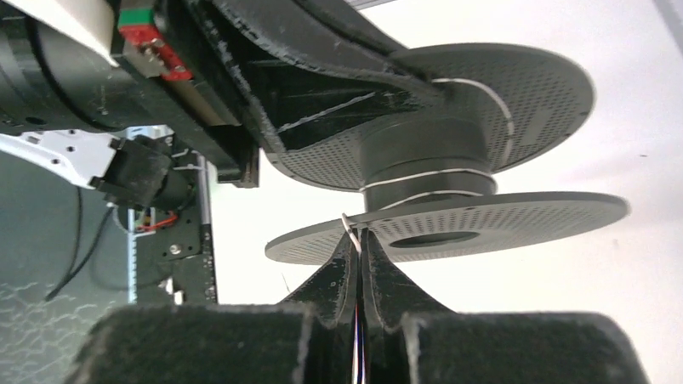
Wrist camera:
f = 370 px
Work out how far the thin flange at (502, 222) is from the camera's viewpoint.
Approx. 174 mm

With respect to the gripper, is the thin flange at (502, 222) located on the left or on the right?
Right

